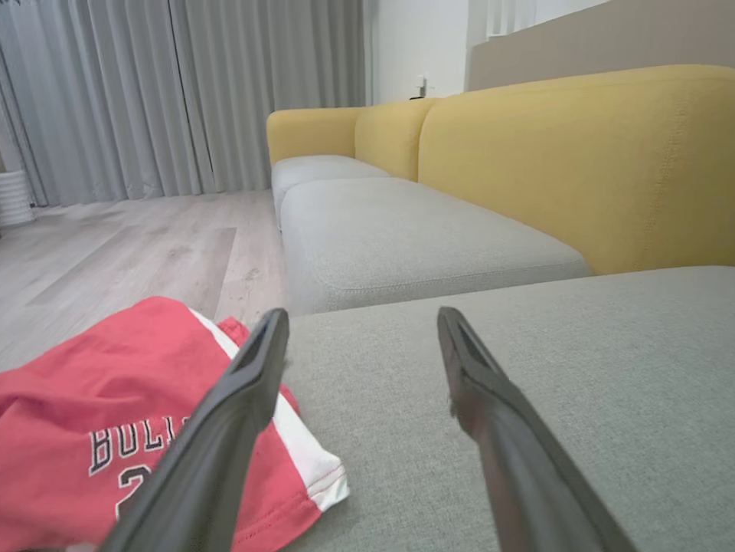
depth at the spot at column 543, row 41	51.7 inches.
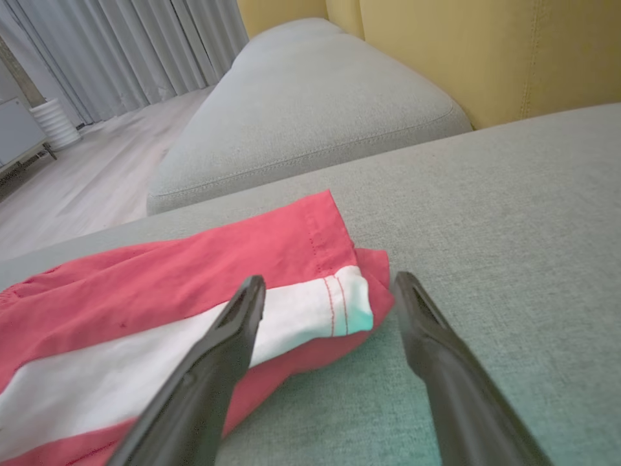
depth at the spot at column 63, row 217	61.9 inches.
